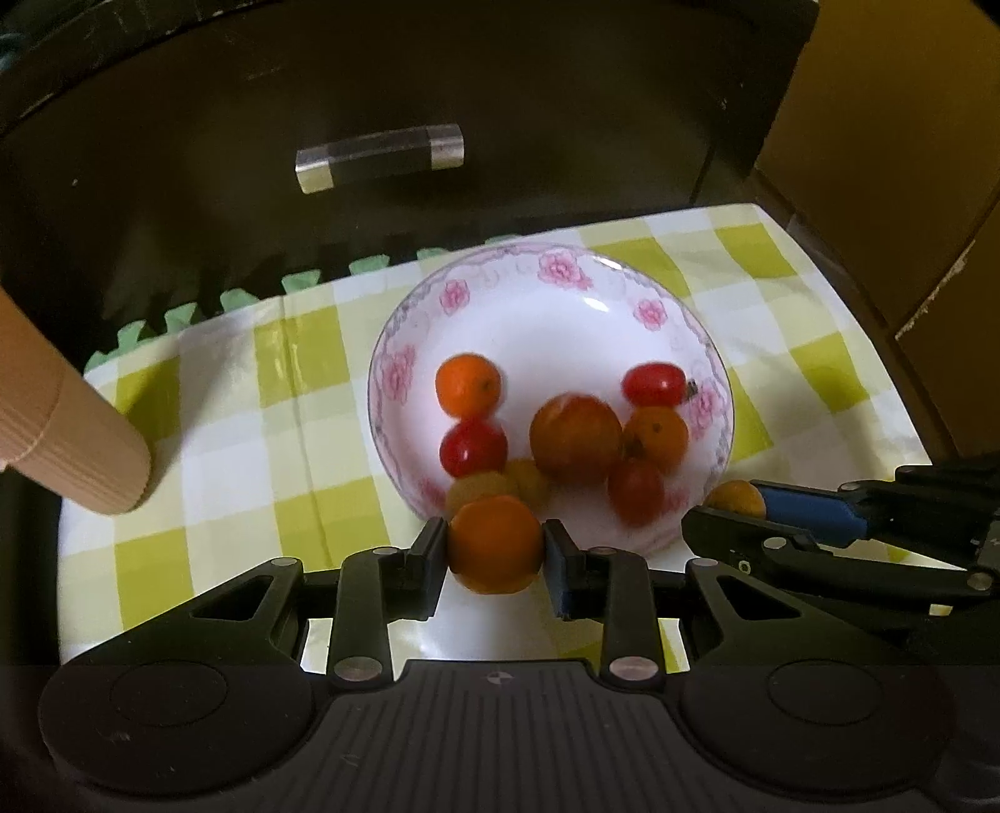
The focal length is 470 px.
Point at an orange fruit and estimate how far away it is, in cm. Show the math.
Location: (494, 535)
Edge pixels: (495, 496), (495, 593)
Size in pixels = 593 - 496 = 97 px
Real size ≈ 3.1 cm
Distance from the camera = focal length * real size / size in pixels = 470 * 3.1 / 97 = 15.0 cm
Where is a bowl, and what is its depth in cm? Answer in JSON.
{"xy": [564, 317], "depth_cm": 27.1}
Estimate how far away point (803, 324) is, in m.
0.286
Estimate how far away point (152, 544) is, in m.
0.202
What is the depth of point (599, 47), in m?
0.192
